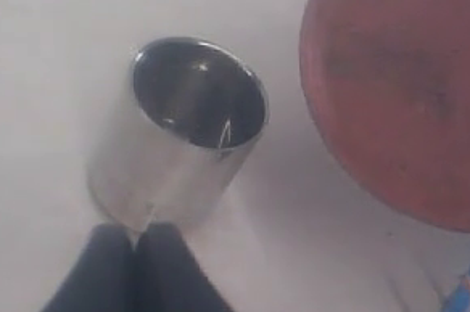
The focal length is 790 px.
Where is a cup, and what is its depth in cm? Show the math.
Position in the image: (187, 121)
Edge pixels: (112, 112), (238, 165)
Apparent size = √((238 - 112)² + (165 - 112)²) = 137 px
Actual size ≈ 6.1 cm
Distance = focal length · actual size / apparent size = 790 · 6.1 / 137 = 35.2 cm
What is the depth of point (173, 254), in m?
0.105
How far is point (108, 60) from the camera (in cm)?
48.3
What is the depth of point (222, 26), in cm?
53.5
